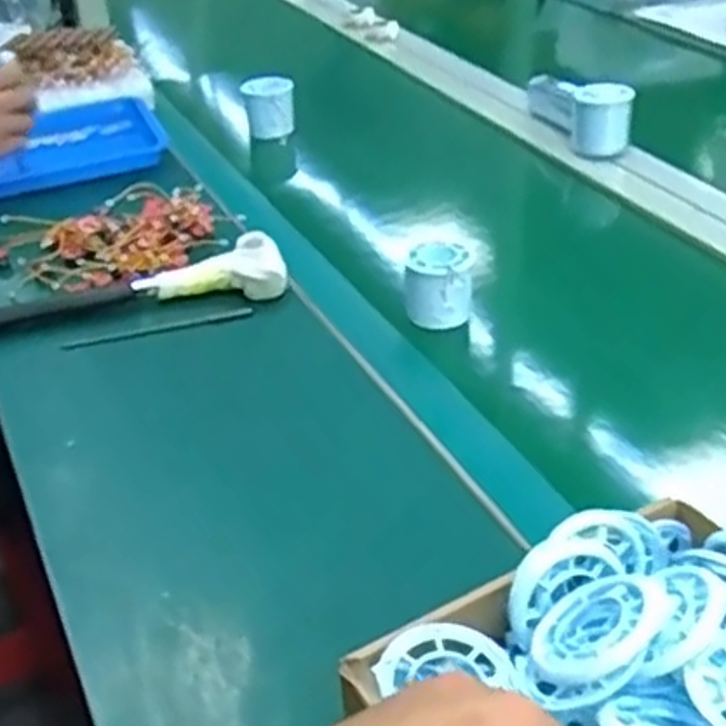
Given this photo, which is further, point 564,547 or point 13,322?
point 13,322

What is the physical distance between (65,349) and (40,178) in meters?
0.333

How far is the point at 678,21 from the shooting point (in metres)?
1.449

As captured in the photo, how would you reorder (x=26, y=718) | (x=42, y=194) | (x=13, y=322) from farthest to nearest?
1. (x=26, y=718)
2. (x=42, y=194)
3. (x=13, y=322)

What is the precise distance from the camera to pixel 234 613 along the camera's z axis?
2.957 ft

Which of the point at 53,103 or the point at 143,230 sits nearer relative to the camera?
the point at 143,230

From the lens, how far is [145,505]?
854mm

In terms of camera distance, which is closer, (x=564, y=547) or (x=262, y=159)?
(x=564, y=547)

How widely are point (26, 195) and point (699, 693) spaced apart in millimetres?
865

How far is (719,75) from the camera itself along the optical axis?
5.037 ft

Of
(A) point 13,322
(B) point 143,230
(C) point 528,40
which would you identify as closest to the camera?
(A) point 13,322

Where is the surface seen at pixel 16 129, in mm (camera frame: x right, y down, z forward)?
(-351, -236, 1026)

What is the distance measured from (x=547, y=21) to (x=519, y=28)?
0.208 ft

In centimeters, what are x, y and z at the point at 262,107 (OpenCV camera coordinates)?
(-11.3, -28.6, 114.1)

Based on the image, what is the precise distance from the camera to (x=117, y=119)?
3.738ft

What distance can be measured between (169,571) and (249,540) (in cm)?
7.4

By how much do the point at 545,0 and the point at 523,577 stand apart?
148.7 cm

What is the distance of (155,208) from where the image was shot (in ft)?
2.944

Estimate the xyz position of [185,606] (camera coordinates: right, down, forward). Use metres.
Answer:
(-0.157, 0.215, 0.887)

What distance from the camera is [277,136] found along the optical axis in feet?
3.749

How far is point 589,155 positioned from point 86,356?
0.565 meters

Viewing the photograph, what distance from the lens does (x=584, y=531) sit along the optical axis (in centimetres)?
45.2

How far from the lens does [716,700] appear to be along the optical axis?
37.9cm
